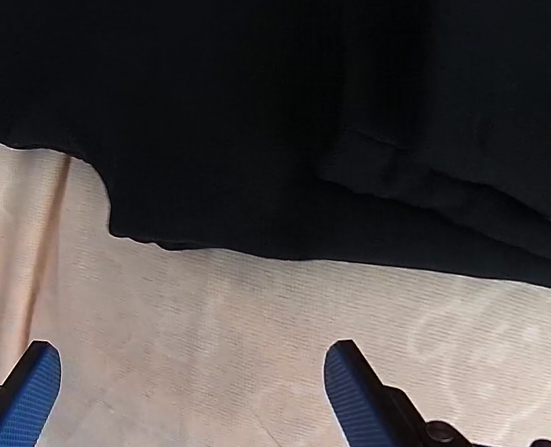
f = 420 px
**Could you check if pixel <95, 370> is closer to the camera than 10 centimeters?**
No

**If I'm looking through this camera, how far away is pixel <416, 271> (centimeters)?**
15.3 centimeters.

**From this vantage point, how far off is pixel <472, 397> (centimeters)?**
I'd estimate 15.4 centimeters.

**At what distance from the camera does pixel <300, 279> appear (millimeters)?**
I'd say 156 millimeters.

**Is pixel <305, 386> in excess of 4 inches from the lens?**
Yes

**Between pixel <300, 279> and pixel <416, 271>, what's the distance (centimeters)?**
About 4.5 centimeters.

